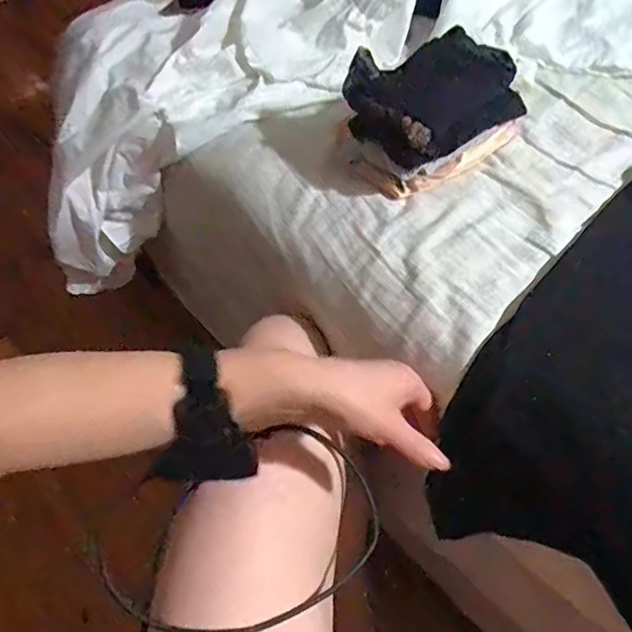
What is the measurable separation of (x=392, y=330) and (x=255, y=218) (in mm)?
202

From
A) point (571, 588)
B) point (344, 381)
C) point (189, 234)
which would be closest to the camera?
point (344, 381)

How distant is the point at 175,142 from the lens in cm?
62.7

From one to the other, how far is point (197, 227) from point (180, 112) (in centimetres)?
14.6

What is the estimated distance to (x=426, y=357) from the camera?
0.447 metres

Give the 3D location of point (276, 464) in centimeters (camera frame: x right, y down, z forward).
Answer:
(-3.3, 12.6, 46.7)

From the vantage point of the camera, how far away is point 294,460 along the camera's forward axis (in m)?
0.475

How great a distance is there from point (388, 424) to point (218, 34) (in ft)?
1.740

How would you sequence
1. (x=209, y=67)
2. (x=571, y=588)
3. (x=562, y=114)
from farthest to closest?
1. (x=209, y=67)
2. (x=562, y=114)
3. (x=571, y=588)

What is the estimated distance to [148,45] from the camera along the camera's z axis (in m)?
0.693

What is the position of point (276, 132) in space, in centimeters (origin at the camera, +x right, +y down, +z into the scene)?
(-4.4, -20.3, 61.1)

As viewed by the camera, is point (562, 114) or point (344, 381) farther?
point (562, 114)

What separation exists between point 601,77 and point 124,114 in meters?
0.540

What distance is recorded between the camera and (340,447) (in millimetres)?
517

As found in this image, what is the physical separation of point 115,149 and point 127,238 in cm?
13.3

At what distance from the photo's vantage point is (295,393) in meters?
0.369

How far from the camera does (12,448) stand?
0.317m

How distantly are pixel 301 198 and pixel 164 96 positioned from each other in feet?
0.765

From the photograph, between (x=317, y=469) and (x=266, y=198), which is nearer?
(x=317, y=469)

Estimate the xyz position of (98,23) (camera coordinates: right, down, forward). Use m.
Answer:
(-0.271, -0.364, 0.687)

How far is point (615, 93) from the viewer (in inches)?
23.16

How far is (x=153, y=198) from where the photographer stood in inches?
27.46

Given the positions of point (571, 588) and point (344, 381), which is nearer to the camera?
point (344, 381)
